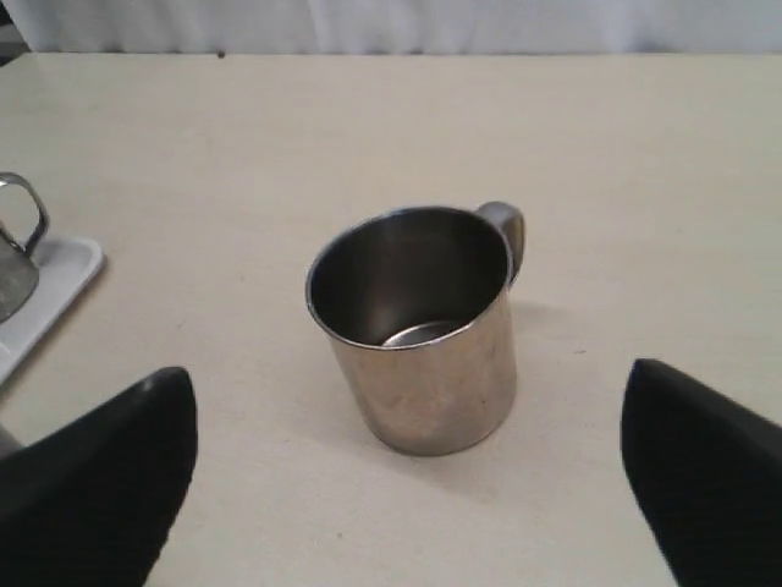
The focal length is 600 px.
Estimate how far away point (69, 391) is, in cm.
34.0
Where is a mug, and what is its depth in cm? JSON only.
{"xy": [408, 287], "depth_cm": 29.5}
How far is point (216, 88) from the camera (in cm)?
62.4
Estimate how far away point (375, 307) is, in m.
0.293
